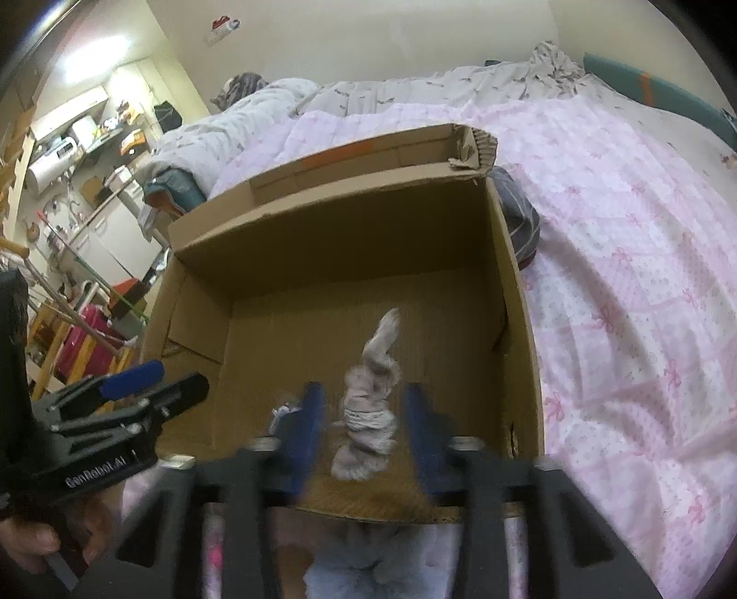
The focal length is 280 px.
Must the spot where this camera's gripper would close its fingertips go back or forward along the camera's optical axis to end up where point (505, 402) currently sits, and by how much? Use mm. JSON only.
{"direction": "forward", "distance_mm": 29}

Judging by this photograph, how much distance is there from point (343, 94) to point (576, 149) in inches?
31.40

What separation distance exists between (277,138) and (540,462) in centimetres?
81.3

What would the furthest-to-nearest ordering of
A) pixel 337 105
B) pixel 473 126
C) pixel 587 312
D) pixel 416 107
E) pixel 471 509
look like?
pixel 337 105 > pixel 416 107 > pixel 473 126 > pixel 587 312 > pixel 471 509

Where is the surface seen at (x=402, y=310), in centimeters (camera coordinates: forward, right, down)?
(24.2, 3.1, -0.8)

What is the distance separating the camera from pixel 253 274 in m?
0.263

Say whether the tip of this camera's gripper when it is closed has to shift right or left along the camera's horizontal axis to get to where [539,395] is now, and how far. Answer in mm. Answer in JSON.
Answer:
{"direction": "right", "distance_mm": 70}

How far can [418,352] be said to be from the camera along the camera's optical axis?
0.223m

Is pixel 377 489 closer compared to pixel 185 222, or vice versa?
pixel 377 489

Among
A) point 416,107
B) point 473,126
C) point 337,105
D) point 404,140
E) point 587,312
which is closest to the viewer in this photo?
point 587,312

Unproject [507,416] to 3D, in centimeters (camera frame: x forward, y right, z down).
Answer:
(15.1, 8.7, 5.9)

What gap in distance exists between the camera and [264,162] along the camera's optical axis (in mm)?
548

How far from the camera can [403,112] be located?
1.958 ft

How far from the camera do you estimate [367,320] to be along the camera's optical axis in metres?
0.250

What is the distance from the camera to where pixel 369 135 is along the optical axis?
1.997 feet

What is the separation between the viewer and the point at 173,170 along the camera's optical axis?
412 mm

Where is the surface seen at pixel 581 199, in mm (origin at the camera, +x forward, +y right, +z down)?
(258, 272, -152)

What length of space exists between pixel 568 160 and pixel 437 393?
1.408 ft

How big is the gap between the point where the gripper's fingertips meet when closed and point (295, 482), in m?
0.064

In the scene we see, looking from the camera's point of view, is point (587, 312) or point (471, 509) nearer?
point (471, 509)

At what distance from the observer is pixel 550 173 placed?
0.308 metres

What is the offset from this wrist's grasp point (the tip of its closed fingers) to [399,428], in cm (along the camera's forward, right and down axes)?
(7.0, 2.4, 4.4)

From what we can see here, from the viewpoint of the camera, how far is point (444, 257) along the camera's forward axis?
0.742 feet

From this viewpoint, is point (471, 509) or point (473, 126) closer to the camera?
point (471, 509)

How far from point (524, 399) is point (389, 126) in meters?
0.651

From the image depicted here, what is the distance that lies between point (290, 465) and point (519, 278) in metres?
0.121

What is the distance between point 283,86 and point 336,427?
123.7 cm
